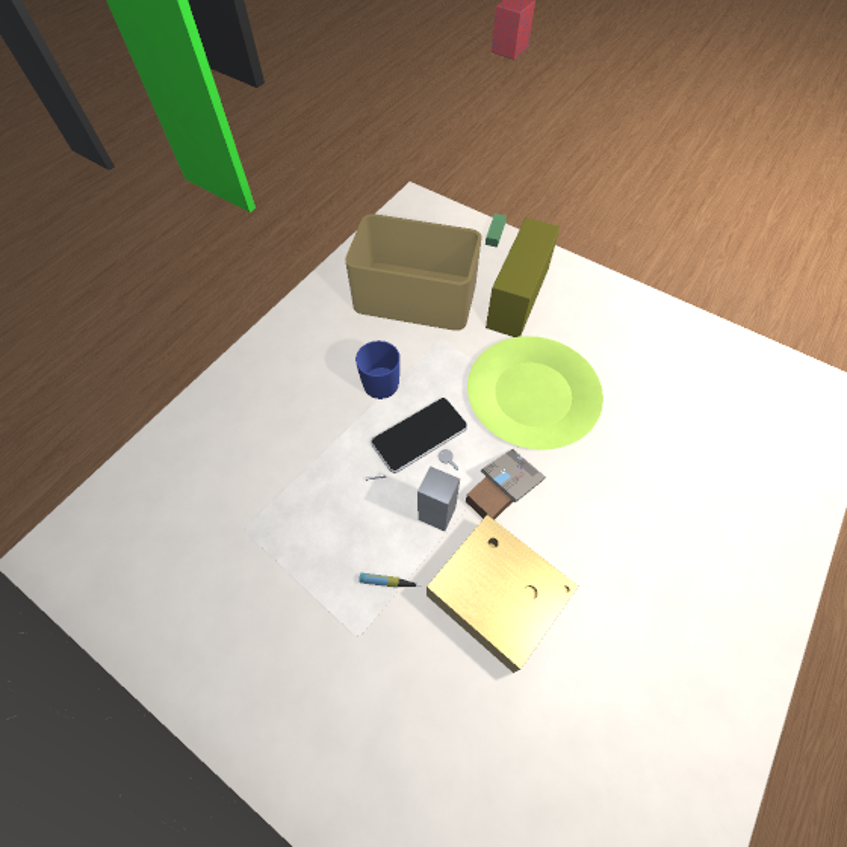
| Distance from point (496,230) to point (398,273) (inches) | 12.6 |
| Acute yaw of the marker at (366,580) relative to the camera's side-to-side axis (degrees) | 7 |
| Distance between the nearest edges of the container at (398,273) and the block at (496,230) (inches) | 4.1 |
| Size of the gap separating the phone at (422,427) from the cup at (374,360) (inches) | 2.2 |
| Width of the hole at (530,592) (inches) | 0.7 |
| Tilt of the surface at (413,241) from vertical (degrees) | 0 |
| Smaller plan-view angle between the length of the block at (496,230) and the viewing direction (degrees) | 17 |
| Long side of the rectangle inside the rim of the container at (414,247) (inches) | 8.5 |
